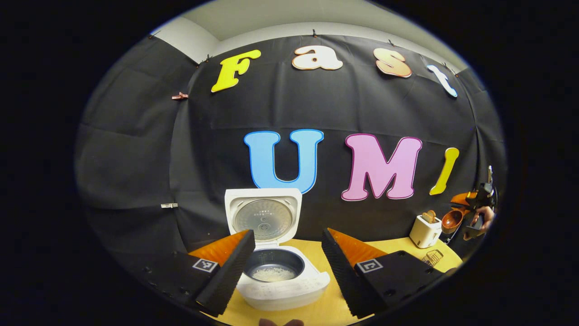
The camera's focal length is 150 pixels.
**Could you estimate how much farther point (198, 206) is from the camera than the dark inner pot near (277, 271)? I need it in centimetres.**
31.0 cm

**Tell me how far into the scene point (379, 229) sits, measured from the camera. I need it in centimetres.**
57.4 cm

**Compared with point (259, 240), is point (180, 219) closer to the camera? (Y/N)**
N

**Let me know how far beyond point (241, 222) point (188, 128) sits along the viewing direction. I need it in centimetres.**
26.5 cm

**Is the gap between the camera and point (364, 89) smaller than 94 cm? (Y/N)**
Y

